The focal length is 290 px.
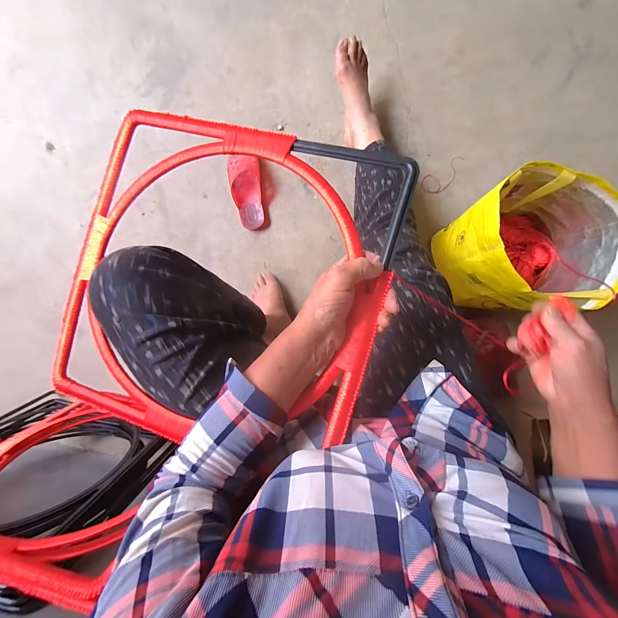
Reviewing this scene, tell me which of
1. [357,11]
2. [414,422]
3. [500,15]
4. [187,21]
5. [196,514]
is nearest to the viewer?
[196,514]

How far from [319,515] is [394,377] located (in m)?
0.233

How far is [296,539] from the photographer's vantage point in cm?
21.4

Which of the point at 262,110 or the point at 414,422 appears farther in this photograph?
the point at 262,110

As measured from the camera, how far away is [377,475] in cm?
27.5

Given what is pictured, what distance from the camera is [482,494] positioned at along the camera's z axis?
25.6cm

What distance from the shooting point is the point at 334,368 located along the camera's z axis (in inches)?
13.47

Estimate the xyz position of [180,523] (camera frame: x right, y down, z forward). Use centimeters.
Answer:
(-10.9, 18.1, 24.5)

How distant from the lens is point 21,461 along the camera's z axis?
0.744 metres

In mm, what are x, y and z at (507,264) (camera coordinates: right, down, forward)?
(336, -76, 491)

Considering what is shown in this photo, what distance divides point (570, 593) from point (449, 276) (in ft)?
1.869

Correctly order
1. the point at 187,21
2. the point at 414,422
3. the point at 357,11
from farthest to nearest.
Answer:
the point at 187,21
the point at 357,11
the point at 414,422

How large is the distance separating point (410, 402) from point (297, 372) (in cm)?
17.3

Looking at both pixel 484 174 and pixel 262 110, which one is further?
pixel 262 110

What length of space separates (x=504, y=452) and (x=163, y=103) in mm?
1133

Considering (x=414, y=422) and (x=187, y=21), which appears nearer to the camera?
(x=414, y=422)

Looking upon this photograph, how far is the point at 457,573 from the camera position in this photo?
201mm

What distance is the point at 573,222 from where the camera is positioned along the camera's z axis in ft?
1.927

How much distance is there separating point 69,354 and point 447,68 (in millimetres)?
1027

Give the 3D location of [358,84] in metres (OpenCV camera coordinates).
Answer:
(0.115, -0.524, 0.676)

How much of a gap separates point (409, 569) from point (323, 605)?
0.206 feet

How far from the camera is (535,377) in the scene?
15.28 inches

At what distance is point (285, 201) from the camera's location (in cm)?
80.8
